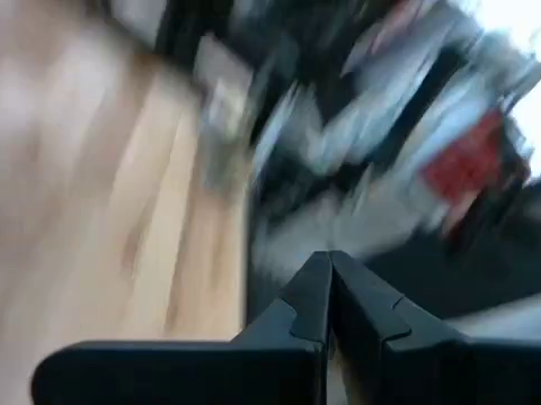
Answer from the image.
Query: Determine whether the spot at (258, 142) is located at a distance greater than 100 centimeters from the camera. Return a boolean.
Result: false
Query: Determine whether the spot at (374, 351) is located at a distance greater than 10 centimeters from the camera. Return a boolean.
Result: false
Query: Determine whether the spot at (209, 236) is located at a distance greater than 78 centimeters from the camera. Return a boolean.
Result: false
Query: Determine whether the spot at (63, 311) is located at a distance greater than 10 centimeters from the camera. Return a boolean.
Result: true
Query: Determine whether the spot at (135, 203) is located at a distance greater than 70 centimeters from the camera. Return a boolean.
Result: false
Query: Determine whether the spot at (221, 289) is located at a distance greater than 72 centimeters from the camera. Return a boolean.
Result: false
